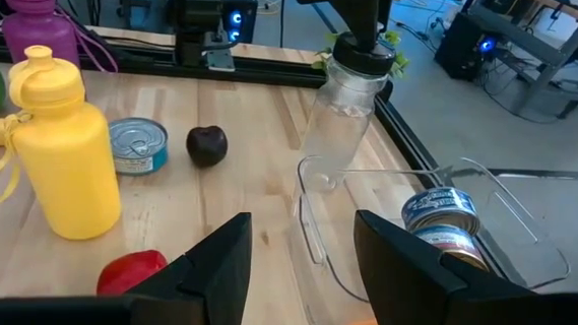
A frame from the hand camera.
Scanning the gripper left-to-right across the camera view, does it line up with the black lid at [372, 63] before or after crossing where it is now?
Answer: after
Which sideways error, right or left from the camera's view, does the black lid have when the gripper is the reference?
Answer: right
